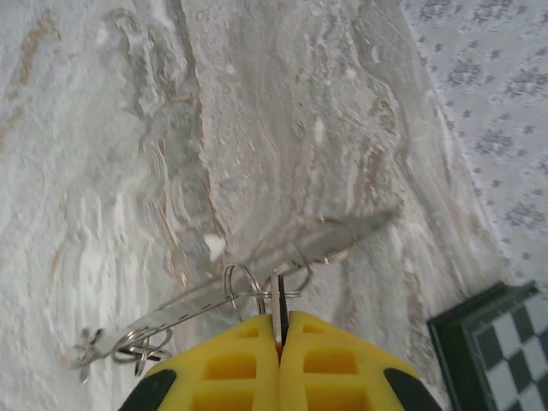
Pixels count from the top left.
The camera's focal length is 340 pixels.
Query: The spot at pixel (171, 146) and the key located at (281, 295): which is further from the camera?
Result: spot at pixel (171, 146)
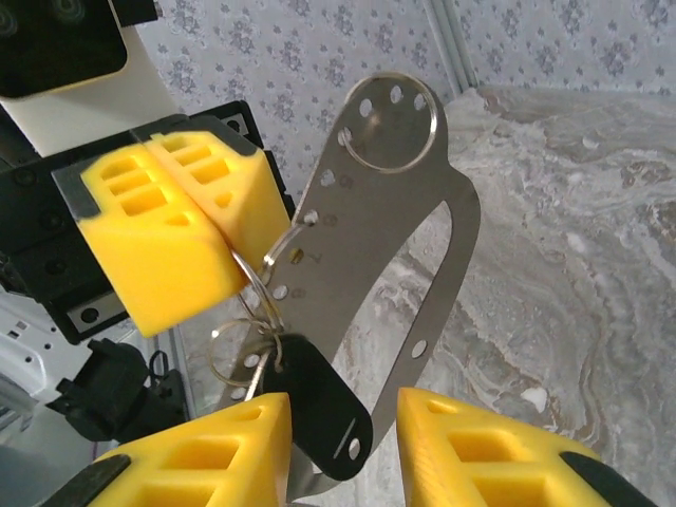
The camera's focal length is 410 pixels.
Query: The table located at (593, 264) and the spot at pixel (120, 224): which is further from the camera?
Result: table located at (593, 264)
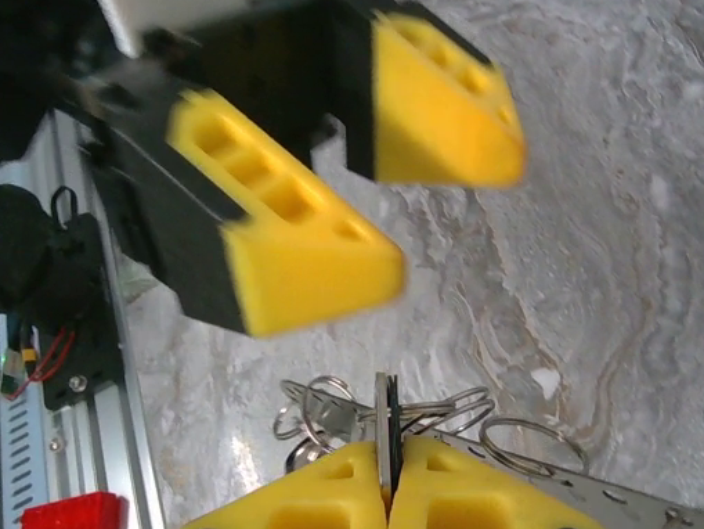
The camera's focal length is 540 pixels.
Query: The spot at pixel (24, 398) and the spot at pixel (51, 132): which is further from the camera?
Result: spot at pixel (51, 132)
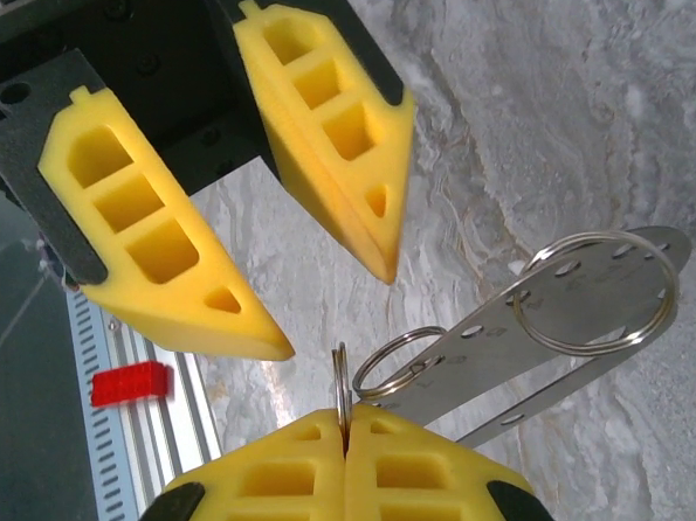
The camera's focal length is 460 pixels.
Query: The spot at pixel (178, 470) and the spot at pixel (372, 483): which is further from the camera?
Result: spot at pixel (178, 470)
